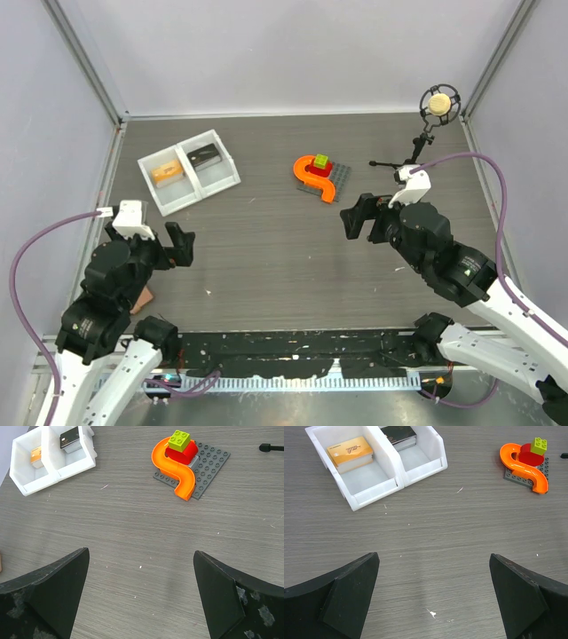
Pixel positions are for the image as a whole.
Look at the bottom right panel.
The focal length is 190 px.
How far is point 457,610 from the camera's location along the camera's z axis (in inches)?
14.44

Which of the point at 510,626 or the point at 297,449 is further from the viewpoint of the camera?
the point at 297,449

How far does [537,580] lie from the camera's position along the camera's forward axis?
0.087 metres

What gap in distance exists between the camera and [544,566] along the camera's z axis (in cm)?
42.3

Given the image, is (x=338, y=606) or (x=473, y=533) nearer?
(x=338, y=606)

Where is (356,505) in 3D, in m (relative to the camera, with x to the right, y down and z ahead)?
(-0.137, -0.054, 0.386)

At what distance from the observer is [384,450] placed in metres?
0.392

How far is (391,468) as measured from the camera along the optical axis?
0.410 meters

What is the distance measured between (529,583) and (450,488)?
1.346 feet

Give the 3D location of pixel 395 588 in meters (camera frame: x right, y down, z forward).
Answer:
(-0.058, 0.107, 0.369)

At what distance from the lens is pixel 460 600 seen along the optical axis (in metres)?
0.374

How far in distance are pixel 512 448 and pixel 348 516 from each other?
0.461 metres

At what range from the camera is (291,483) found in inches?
16.73

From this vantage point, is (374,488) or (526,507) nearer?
(374,488)

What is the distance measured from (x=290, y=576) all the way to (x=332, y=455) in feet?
0.857

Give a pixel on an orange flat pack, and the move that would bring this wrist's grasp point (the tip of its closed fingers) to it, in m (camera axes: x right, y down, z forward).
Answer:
[349, 452], offset (-0.175, -0.198, 0.287)

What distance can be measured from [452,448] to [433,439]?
104 millimetres

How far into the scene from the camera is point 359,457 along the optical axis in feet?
1.444
